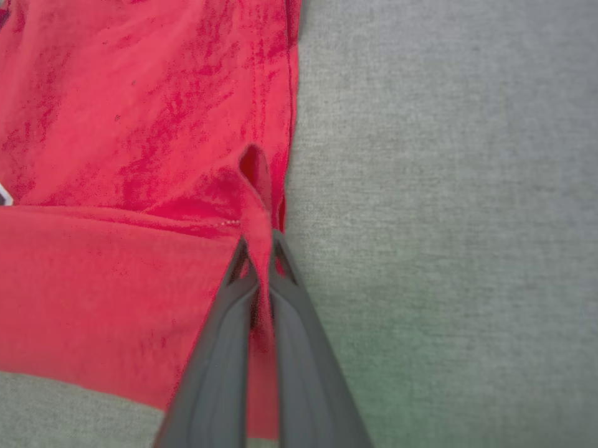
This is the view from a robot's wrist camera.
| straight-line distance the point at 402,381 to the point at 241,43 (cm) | 16 |
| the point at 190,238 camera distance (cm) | 12 |
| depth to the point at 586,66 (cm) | 14 |
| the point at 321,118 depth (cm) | 14 |
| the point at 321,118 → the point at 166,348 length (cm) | 12 |
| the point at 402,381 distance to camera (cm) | 11 |
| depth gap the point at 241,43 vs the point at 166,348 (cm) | 3 |
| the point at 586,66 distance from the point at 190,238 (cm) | 19 |
